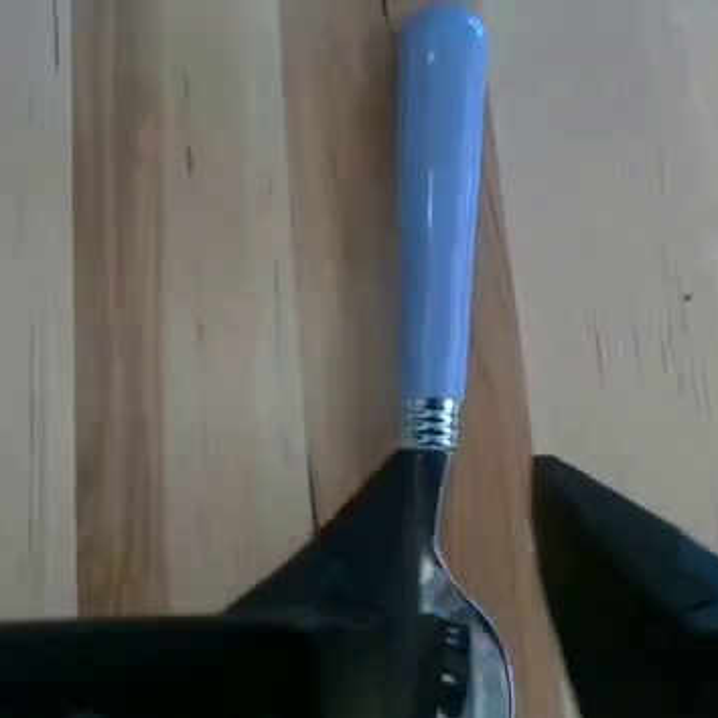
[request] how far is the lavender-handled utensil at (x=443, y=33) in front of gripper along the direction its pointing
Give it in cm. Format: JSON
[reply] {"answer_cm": 5.4}
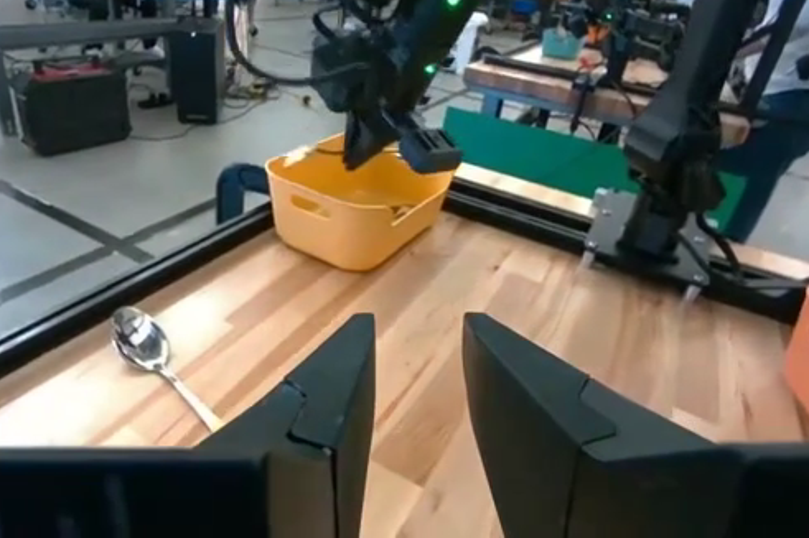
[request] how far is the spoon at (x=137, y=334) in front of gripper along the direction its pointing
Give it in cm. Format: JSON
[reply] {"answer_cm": 23.9}
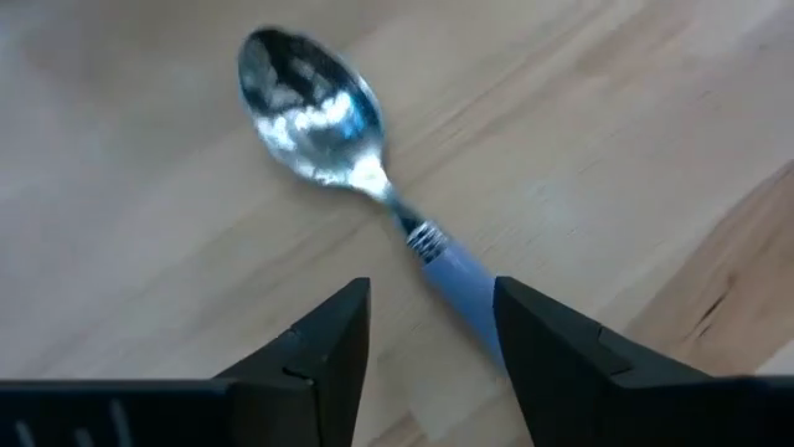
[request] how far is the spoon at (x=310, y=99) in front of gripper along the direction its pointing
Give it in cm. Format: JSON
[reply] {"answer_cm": 2.9}
